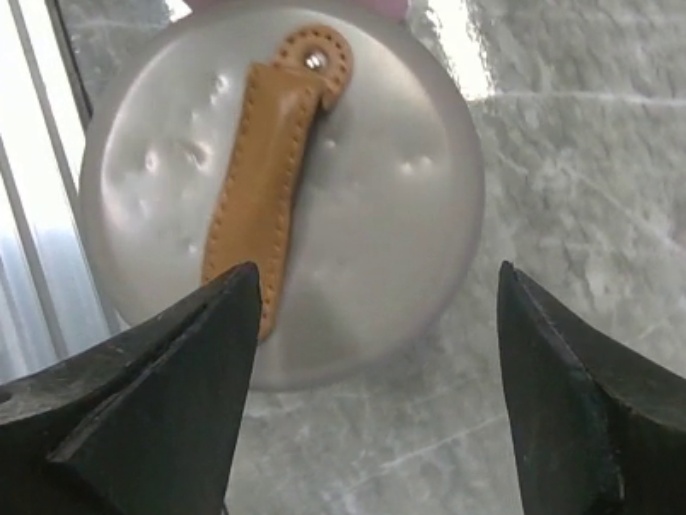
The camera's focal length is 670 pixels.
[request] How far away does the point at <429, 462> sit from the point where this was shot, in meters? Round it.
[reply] ~0.33 m
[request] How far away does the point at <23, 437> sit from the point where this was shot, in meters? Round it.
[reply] ~0.06 m
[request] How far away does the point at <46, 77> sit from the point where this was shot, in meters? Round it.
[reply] ~0.35 m
